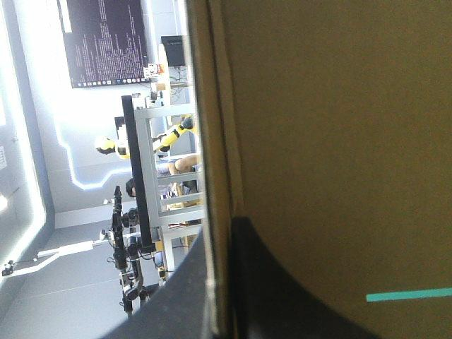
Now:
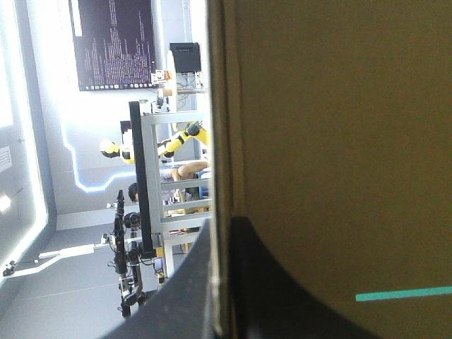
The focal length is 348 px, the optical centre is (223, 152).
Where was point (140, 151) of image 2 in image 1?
[135, 146]
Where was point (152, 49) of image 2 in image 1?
[144, 43]
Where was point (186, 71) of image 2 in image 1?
[178, 65]
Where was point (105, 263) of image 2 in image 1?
[105, 259]
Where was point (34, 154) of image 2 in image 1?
[29, 153]
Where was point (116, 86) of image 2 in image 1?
[109, 82]
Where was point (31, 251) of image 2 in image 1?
[30, 250]
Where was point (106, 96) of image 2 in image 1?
[99, 92]
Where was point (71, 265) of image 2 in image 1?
[71, 262]
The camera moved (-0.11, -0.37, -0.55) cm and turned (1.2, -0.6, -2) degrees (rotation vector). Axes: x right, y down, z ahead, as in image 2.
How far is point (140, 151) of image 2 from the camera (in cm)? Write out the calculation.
Same point in image 1: (135, 146)
Lens distortion: small
Corrected for the turn = (135, 146) rotated by (-1.2, 0.6, 2) degrees = (139, 150)
Shift in x = 139 - 140 = -1 px, too small to triangulate
Depth ≈ 146.6 cm
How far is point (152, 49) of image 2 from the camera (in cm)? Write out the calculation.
Same point in image 1: (144, 43)
Lens distortion: small
Corrected for the turn = (144, 43) rotated by (-1.2, 0.6, 2) degrees = (152, 49)
Shift in x = 152 - 152 = 0 px, too small to triangulate
Depth ≈ 464.5 cm
